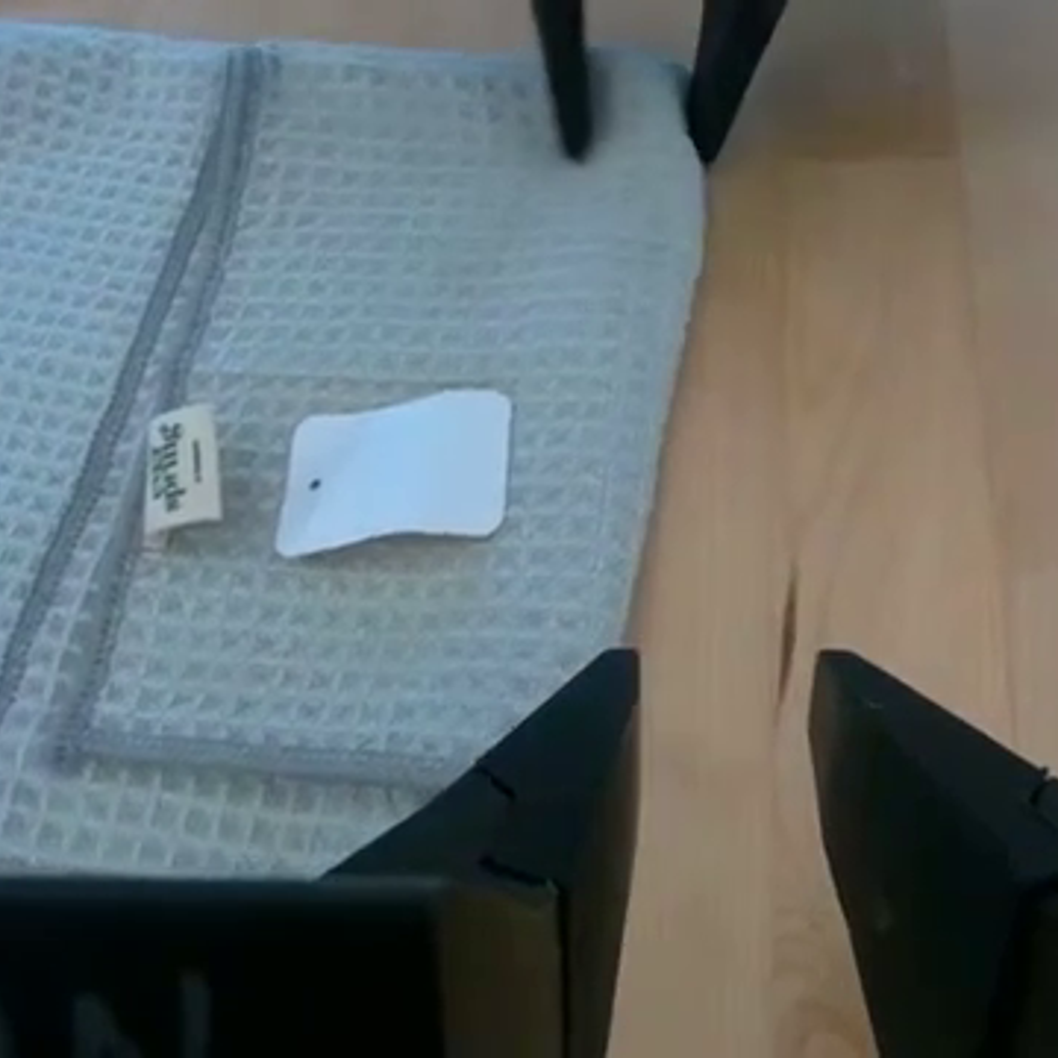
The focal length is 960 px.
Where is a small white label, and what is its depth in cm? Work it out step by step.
Position in the image: (401, 468)
Endpoints: (285, 483), (507, 459)
Size in the image = √((507 − 285)² + (483 − 459)²) = 223 px
Real size ≈ 5.2 cm
Distance from the camera = focal length × real size / size in the image = 960 × 5.2 / 223 = 22.4 cm
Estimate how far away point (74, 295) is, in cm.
24.7
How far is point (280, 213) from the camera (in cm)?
25.0
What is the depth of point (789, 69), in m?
0.251
